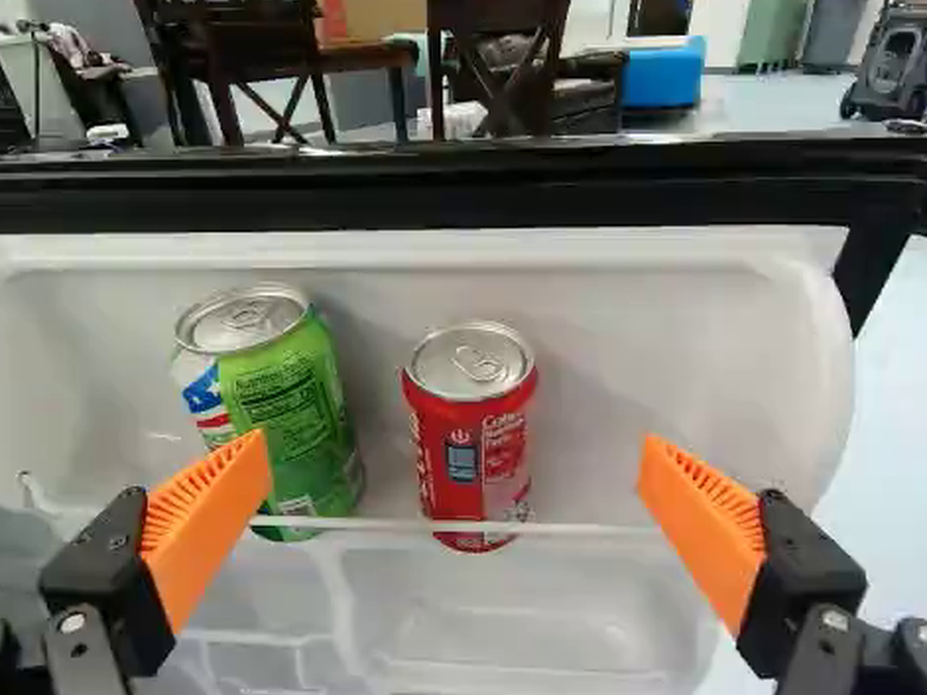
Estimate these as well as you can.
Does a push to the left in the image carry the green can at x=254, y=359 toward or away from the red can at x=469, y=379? Away from.
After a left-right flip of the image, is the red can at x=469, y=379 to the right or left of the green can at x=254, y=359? Left.
